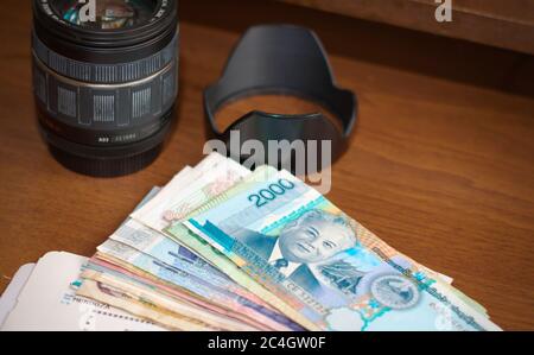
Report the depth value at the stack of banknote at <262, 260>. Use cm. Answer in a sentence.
The camera sees the stack of banknote at <262, 260> at a depth of 62.4 cm.
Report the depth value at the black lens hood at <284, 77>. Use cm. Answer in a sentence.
The camera sees the black lens hood at <284, 77> at a depth of 74.3 cm.
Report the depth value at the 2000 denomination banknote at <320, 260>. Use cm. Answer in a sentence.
The camera sees the 2000 denomination banknote at <320, 260> at a depth of 62.8 cm.
